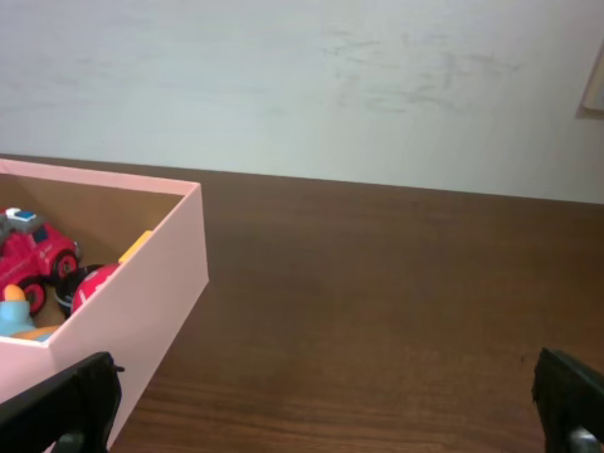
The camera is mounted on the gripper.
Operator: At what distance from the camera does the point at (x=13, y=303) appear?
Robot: Approximately 28.8 cm
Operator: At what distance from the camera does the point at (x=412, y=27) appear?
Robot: Approximately 50.6 cm
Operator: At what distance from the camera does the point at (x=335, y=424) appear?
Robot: Approximately 27.0 cm
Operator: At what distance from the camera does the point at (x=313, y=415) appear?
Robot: Approximately 27.5 cm
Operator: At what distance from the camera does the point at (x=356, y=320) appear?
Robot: Approximately 35.8 cm
